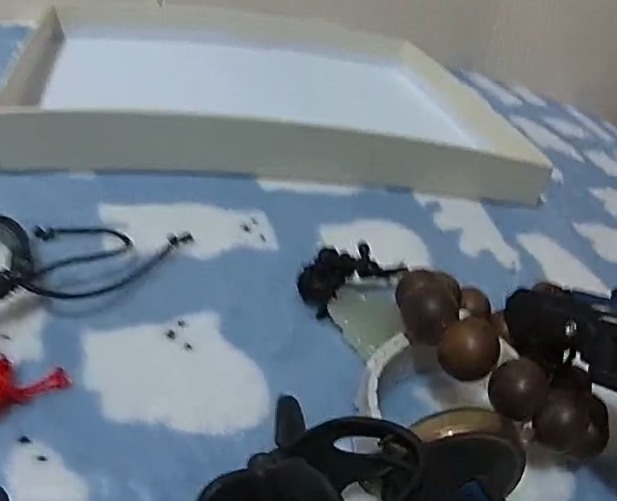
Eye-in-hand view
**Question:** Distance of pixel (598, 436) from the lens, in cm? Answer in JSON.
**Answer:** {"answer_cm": 16.3}

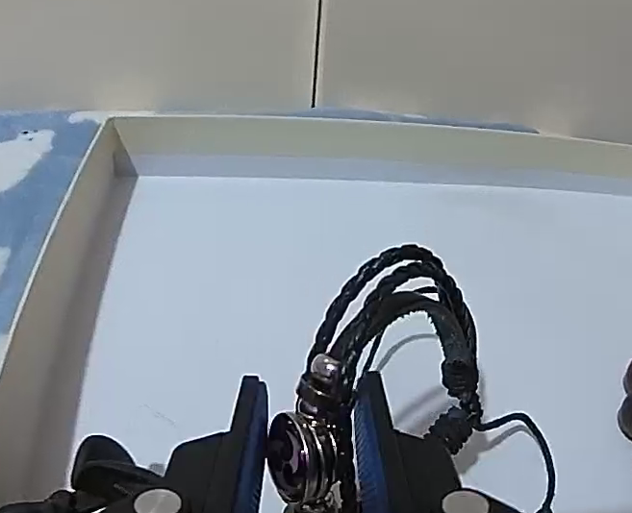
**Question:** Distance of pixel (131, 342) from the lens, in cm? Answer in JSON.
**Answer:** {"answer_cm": 20.4}

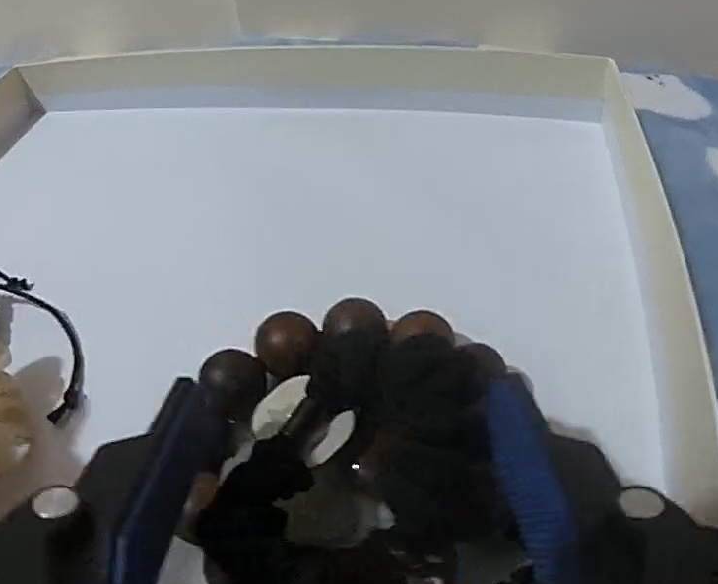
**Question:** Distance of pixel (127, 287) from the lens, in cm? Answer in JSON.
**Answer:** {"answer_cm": 21.2}

